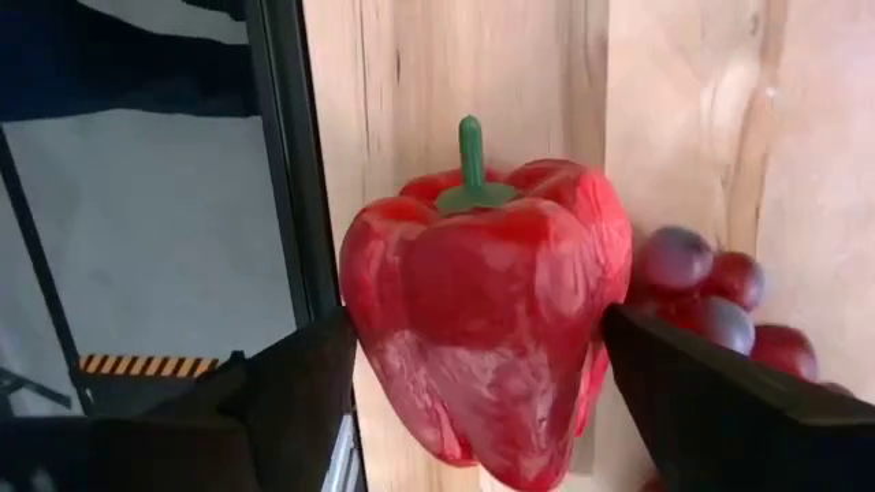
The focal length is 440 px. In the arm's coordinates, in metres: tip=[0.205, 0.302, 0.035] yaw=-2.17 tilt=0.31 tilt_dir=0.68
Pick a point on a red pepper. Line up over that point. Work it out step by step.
Red pepper: pixel (487, 257)
Spot straight below the gripper: (489, 320)
Gap right in the image: about 0.003 m
Gap up in the image: about 0.022 m
Image right, in the arm's axes = (cos(yaw), sin(yaw)) = (cos(-2.17), sin(-2.17)) = (-0.564, -0.826)
Image up, in the arm's axes = (-sin(yaw), cos(yaw)) = (0.826, -0.564)
Move = gap right * image right + gap up * image up = 0.003 * (-0.564, -0.826) + 0.022 * (0.826, -0.564) = (0.016, -0.015) m
New position = tip + move = (0.205, 0.302) + (0.016, -0.015) = (0.221, 0.287) m
Distance to move = sqrt(0.016^2 + (-0.015)^2) = 0.022 m
Lined up before the move (within 0.02 m)? 0.022 >= 0.02, so no
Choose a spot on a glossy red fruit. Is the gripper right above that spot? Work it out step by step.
Glossy red fruit: pixel (733, 282)
Spot straight below the gripper: (489, 320)
Gap right in the image: about 0.062 m
Gap up in the image: about 0.005 m
Image right, in the arm's axes = (cos(yaw), sin(yaw)) = (cos(-2.17), sin(-2.17)) = (-0.564, -0.826)
Image up, in the arm's axes = (-sin(yaw), cos(yaw)) = (0.826, -0.564)
Move = gap right * image right + gap up * image up = 0.062 * (-0.564, -0.826) + 0.005 * (0.826, -0.564) = (-0.031, -0.054) m
New position = tip + move = (0.205, 0.302) + (-0.031, -0.054) = (0.174, 0.248) m
Distance to move = sqrt((-0.031)^2 + (-0.054)^2) = 0.062 m
Lined up (within 0.02 m)? 0.062 >= 0.02, so no
